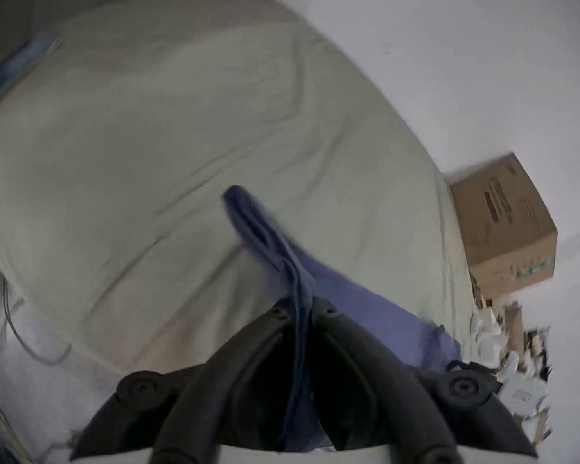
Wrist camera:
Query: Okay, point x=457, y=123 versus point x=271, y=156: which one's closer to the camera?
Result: point x=271, y=156
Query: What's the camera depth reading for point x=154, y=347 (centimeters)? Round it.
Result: 14 centimeters
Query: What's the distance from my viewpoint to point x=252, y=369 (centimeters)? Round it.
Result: 6 centimeters
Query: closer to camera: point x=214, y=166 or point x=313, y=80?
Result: point x=214, y=166
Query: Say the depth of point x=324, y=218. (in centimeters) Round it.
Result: 30 centimeters
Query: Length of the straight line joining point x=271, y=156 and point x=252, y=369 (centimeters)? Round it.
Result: 25 centimeters
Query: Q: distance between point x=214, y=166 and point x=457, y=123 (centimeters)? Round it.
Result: 121 centimeters
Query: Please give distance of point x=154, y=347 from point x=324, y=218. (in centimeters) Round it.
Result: 24 centimeters
